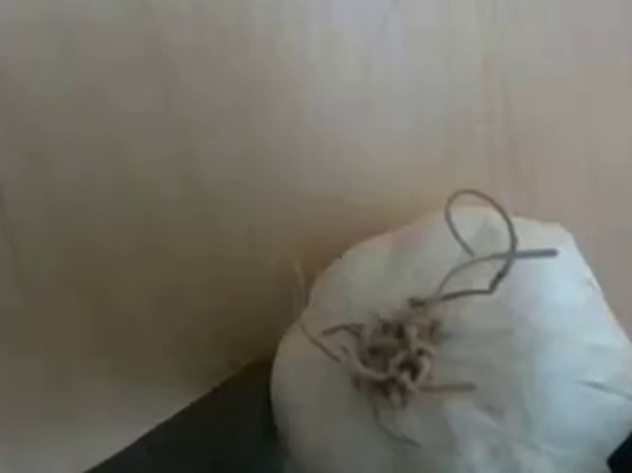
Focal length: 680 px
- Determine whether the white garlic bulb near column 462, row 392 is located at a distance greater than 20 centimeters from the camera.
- No.
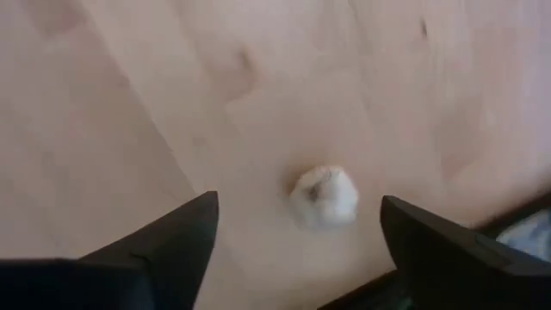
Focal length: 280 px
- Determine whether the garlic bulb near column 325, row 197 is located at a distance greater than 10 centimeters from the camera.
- Yes.
